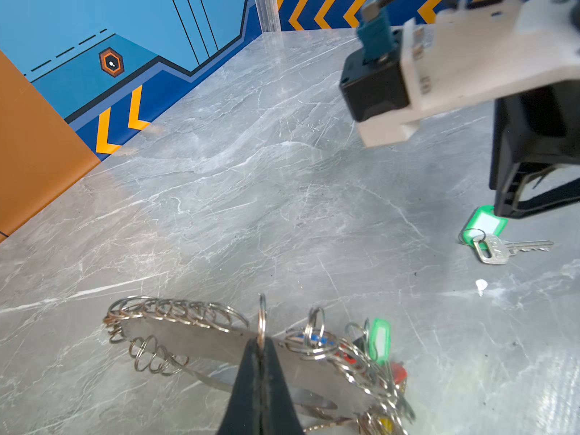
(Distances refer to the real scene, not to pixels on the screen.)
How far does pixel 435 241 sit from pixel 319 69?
0.375 meters

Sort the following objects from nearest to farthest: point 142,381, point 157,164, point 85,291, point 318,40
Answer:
point 142,381 < point 85,291 < point 157,164 < point 318,40

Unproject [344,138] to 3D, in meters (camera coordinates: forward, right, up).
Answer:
(0.341, 0.072, 0.100)

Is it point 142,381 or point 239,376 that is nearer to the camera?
point 239,376

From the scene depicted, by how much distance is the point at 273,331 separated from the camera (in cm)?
21.2

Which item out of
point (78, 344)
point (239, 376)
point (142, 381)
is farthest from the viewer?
point (78, 344)

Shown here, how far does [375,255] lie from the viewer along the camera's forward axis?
238 mm

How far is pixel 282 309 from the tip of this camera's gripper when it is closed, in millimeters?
130

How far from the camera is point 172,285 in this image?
0.252 meters

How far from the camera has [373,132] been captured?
14.6 cm

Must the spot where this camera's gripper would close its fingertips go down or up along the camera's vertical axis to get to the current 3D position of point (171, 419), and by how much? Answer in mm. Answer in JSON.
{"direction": "down", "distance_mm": 99}

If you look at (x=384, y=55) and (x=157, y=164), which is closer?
(x=384, y=55)

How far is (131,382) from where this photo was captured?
20.3 centimetres

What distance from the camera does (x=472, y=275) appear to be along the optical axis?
21.6cm

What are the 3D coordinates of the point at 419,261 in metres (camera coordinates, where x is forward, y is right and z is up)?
(0.229, 0.111, -0.036)

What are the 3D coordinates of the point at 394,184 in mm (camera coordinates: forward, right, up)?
(282, 112, 34)

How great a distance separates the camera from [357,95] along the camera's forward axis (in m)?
0.132

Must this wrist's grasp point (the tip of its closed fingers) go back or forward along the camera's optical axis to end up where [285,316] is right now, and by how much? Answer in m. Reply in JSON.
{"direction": "forward", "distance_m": 0.123}

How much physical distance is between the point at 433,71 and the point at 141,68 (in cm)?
57.1

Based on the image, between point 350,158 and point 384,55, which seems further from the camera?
point 350,158

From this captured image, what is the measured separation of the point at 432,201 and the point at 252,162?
222mm

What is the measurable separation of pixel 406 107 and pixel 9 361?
0.422 meters

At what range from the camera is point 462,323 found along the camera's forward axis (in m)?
0.198

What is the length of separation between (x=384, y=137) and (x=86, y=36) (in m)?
0.547

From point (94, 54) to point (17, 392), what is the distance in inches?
19.47

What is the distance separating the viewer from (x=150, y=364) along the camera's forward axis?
0.673 feet

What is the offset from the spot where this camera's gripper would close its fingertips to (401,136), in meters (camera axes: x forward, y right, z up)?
(0.050, 0.074, 0.092)
